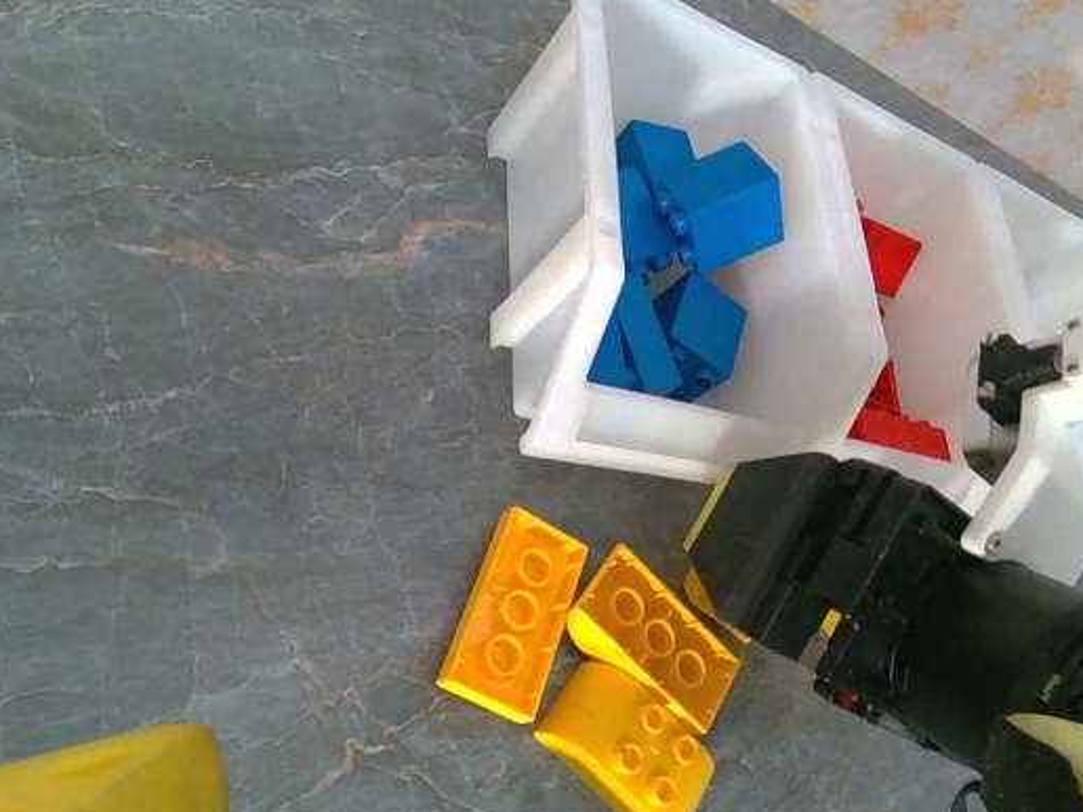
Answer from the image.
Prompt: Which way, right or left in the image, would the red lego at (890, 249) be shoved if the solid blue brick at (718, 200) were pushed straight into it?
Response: Right

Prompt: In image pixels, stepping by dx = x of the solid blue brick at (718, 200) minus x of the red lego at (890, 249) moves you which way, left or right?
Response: Left

